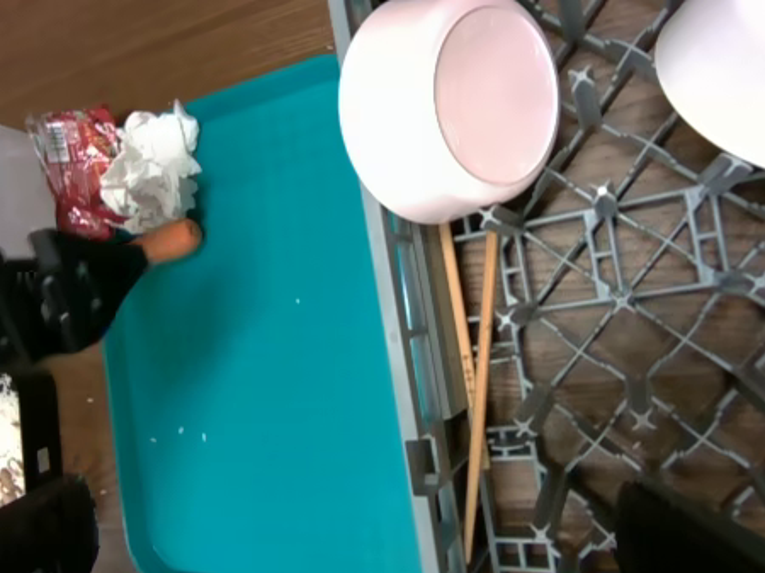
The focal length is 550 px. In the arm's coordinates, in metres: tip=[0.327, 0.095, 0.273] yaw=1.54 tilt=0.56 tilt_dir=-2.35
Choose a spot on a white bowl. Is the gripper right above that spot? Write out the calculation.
White bowl: pixel (449, 107)
Spot straight below the gripper: (541, 337)
Error right in the picture: about -0.027 m
Error up in the picture: about 0.112 m
Picture right, in the arm's axes = (cos(yaw), sin(yaw)) = (cos(1.54), sin(1.54)) = (0.031, 1.000)
Picture up, in the arm's axes = (-sin(yaw), cos(yaw)) = (-1.000, 0.031)
Move = error right * picture right + error up * picture up = -0.027 * (0.031, 1.000) + 0.112 * (-1.000, 0.031) = (-0.113, -0.024) m
New position = tip + move = (0.327, 0.095) + (-0.113, -0.024) = (0.214, 0.071) m
Length of the move = sqrt((-0.113)^2 + (-0.024)^2) = 0.116 m
Lined up (within 0.02 m)? 0.116 >= 0.02, so no
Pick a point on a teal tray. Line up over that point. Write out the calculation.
Teal tray: pixel (267, 509)
Spot straight below the gripper: (541, 337)
Error right in the picture: about -0.207 m
Error up in the picture: about -0.151 m
Picture right, in the arm's axes = (cos(yaw), sin(yaw)) = (cos(1.54), sin(1.54)) = (0.031, 1.000)
Picture up, in the arm's axes = (-sin(yaw), cos(yaw)) = (-1.000, 0.031)
Move = error right * picture right + error up * picture up = -0.207 * (0.031, 1.000) + (-0.151) * (-1.000, 0.031) = (0.145, -0.212) m
New position = tip + move = (0.327, 0.095) + (0.145, -0.212) = (0.472, -0.117) m
Length of the move = sqrt(0.145^2 + (-0.212)^2) = 0.257 m
Lined up to begin with (within 0.02 m)? 0.257 >= 0.02, so no
